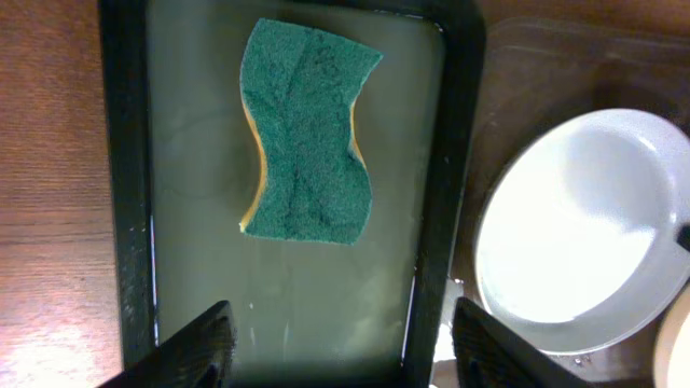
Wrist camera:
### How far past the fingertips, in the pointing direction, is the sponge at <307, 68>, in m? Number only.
0.123

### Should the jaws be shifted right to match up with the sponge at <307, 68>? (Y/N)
N

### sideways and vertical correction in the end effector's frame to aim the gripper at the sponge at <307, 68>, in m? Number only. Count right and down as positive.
[-0.019, -0.051]

